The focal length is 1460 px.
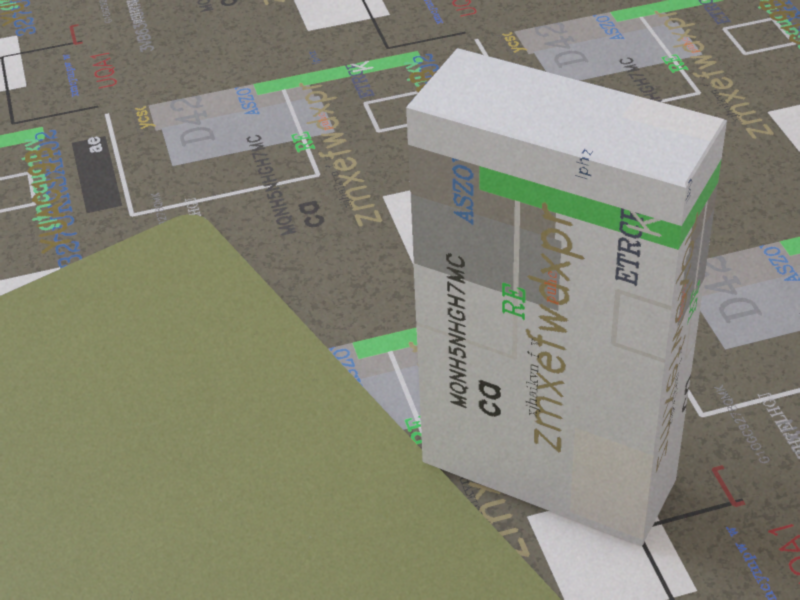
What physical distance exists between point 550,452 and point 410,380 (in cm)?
9.7

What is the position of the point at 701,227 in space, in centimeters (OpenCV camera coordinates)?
(9.6, -2.3, 46.5)

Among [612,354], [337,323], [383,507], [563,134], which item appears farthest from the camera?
[337,323]

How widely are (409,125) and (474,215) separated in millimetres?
37

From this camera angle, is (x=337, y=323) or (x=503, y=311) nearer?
(x=503, y=311)

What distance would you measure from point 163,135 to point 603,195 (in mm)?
359

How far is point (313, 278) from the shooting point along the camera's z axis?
667 mm

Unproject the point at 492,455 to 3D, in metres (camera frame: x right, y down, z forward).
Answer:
(0.035, 0.059, 0.557)

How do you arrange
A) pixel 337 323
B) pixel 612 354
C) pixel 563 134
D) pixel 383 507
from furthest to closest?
pixel 337 323
pixel 383 507
pixel 612 354
pixel 563 134

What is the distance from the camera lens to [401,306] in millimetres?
651

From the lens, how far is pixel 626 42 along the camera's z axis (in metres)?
0.793

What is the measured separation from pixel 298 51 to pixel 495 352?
1.096 ft

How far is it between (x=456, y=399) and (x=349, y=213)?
17.8 centimetres

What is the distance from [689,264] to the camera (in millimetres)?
466

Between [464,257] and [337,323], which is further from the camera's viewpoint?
[337,323]

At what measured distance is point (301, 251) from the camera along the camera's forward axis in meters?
0.680

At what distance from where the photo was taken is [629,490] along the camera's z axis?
1.739 feet

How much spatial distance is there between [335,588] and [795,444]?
0.636 ft

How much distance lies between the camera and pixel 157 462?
1.930 feet

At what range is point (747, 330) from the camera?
0.631 metres

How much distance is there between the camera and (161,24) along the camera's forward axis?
82.4 cm

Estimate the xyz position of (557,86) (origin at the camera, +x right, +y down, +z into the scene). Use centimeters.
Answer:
(5.0, -6.8, 46.5)
